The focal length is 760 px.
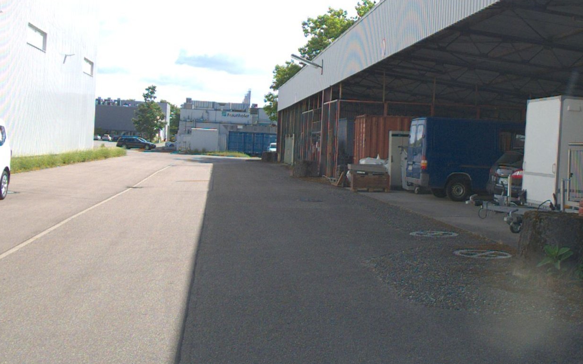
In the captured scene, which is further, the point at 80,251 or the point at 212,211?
the point at 212,211

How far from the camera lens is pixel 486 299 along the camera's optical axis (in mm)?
7718

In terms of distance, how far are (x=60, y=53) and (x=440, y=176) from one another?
31.2 metres

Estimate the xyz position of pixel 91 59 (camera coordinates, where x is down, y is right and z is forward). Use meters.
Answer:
(-8.70, -14.85, 57.07)

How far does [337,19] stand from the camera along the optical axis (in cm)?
6975

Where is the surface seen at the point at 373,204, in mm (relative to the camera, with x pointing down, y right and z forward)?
(542, 2114, 19685)

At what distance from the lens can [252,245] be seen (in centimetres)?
1147

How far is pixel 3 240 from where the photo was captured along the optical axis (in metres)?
11.6

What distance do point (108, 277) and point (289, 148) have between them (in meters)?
45.2

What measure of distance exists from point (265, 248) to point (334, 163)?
20.5 m

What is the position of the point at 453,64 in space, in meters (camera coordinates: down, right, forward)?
(-4.73, 6.82, 31.82)

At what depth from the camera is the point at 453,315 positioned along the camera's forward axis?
7034mm

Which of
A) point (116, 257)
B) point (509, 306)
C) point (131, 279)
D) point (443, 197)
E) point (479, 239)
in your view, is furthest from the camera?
point (443, 197)

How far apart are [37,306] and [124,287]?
1098mm

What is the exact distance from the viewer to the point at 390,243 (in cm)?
1206

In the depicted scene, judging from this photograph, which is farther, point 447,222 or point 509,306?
point 447,222

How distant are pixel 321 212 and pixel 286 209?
952 millimetres

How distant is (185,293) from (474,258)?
443 centimetres

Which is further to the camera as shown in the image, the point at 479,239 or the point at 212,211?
the point at 212,211

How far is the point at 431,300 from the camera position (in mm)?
7636

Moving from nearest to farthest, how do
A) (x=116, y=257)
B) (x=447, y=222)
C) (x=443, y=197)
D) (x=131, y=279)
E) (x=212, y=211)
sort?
(x=131, y=279) < (x=116, y=257) < (x=447, y=222) < (x=212, y=211) < (x=443, y=197)

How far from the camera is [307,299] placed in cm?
770

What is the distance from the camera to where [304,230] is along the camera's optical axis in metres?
13.5
